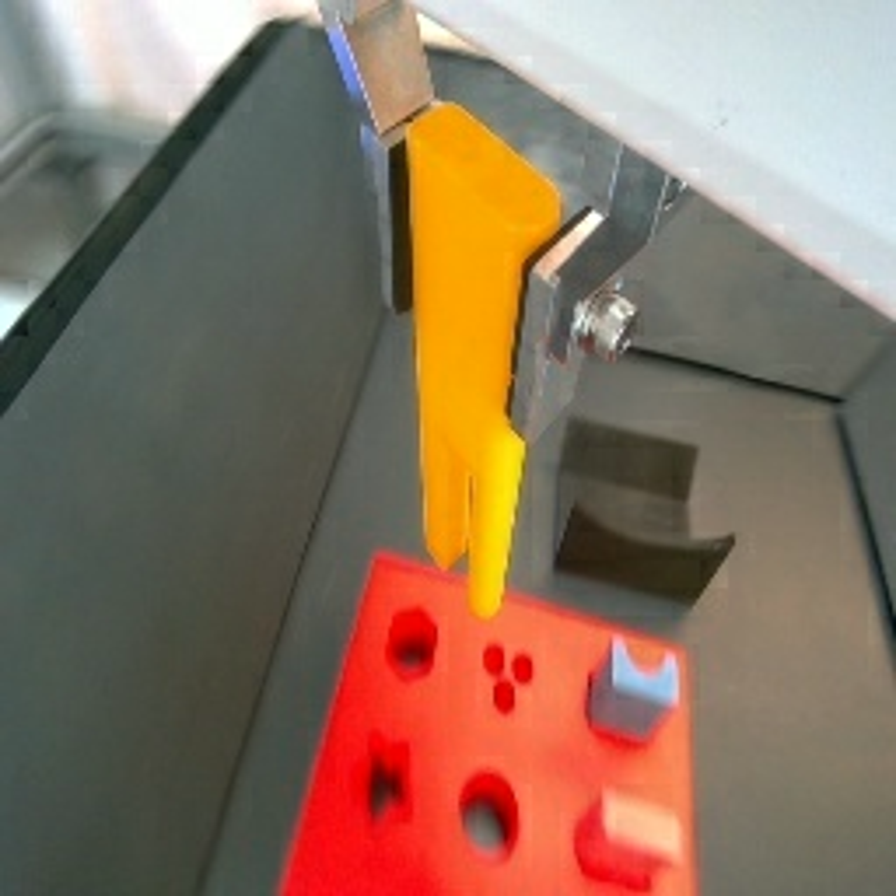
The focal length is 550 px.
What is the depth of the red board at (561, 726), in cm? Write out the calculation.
True span ~ 23.3 cm
Edges: (330, 726), (687, 726)
Span in the image = 687 - 330 = 357 px
Distance = focal length * true span / span in the image = 550 * 23.3 / 357 = 35.9 cm
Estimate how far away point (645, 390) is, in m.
0.579
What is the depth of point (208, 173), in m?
0.451
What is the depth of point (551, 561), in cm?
47.2
